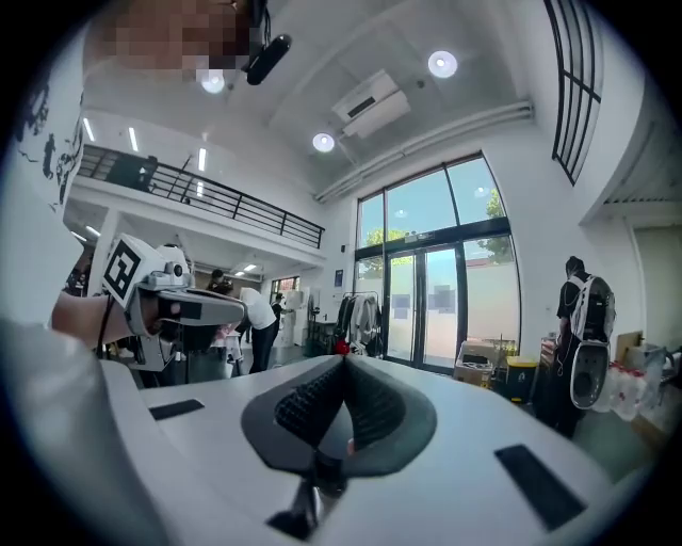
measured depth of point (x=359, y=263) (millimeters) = 5487
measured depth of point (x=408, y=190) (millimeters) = 4448
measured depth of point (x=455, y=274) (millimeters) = 3200
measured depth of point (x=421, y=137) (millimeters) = 3241
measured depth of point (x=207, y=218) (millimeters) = 3520
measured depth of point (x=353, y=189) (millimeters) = 5728
